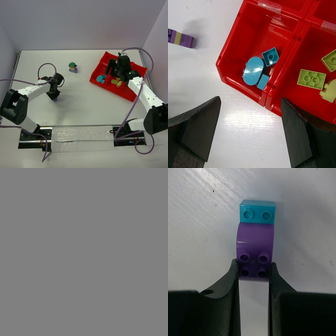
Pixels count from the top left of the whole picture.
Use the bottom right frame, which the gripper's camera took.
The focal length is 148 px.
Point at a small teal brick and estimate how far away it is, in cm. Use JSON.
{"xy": [257, 211], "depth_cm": 12.4}
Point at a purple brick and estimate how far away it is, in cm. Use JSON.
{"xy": [255, 249], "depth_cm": 12.4}
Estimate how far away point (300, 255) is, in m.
0.17
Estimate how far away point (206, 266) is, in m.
0.18
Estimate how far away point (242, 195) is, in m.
0.14
